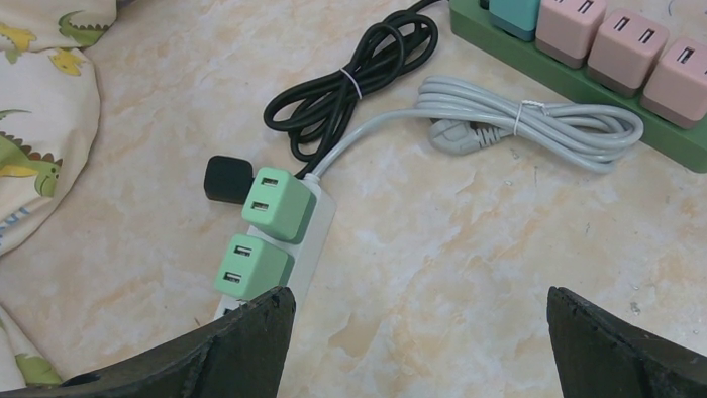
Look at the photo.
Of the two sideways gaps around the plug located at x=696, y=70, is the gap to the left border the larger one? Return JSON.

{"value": "yes"}

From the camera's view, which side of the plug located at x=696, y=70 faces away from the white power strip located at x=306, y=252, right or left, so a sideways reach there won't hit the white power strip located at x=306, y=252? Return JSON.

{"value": "right"}

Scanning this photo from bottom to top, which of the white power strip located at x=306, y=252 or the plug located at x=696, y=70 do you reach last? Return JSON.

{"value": "the plug"}

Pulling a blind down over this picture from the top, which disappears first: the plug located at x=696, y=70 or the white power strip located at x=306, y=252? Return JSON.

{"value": "the plug"}

